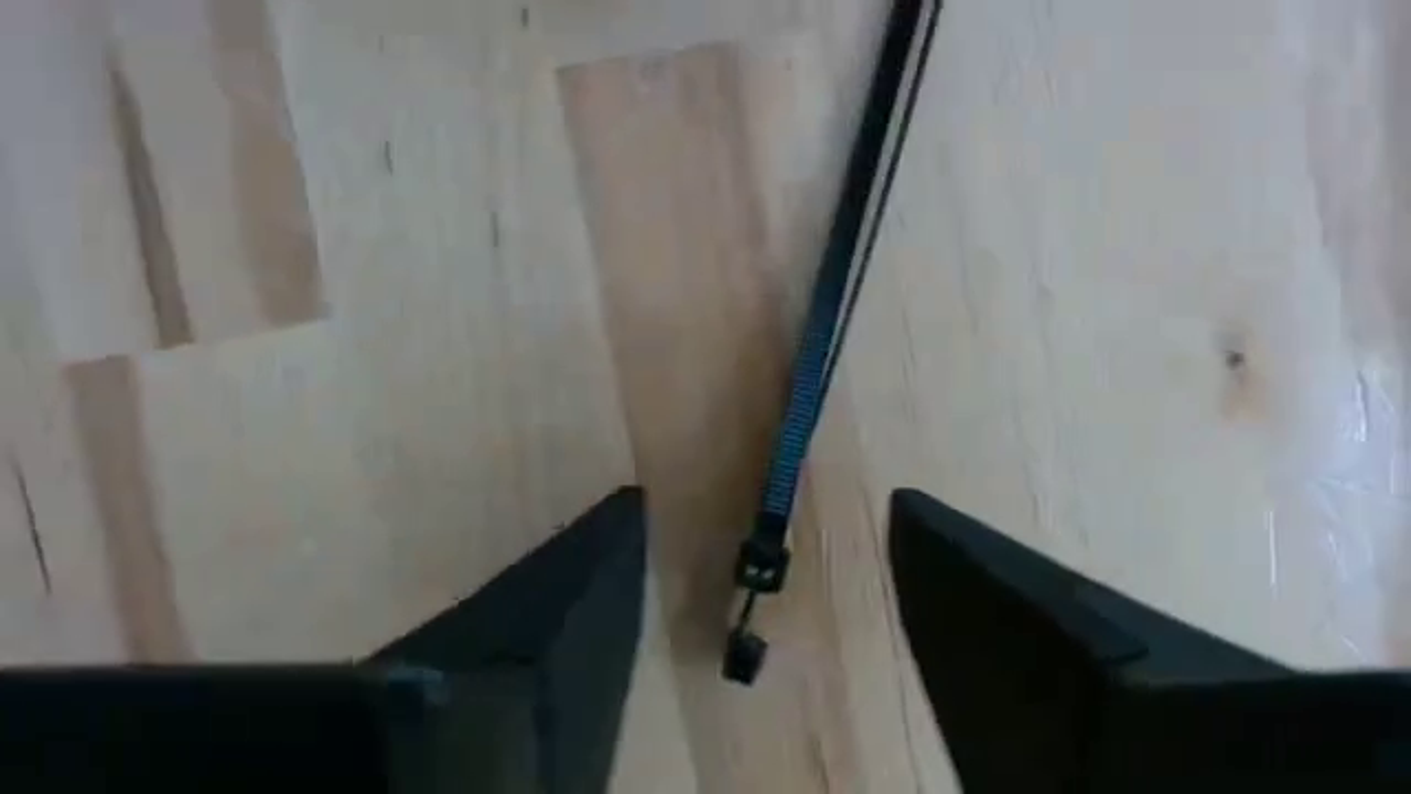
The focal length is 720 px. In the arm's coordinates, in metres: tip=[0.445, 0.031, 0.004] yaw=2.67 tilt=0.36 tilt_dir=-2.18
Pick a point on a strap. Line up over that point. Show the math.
Strap: at (761, 563)
Spot straight below the gripper: (766, 510)
Offset right in the image ≈ -0.001 m
Offset up in the image ≈ -0.009 m
Image right, in the arm's axes = (cos(yaw), sin(yaw)) = (cos(2.67), sin(2.67)) = (-0.891, 0.454)
Image up, in the arm's axes = (-sin(yaw), cos(yaw)) = (-0.454, -0.891)
Move = offset right × image right + offset up × image up = -0.001 × (-0.891, 0.454) + (-0.009) × (-0.454, -0.891) = (0.005, 0.008) m
Target = tip + move = (0.445, 0.031) + (0.005, 0.008) = (0.450, 0.039) m
Distance to move = √(0.005² + 0.008²) = 0.009 m
Lined up to begin with (within 0.02 m)? 0.009 < 0.02, so yes
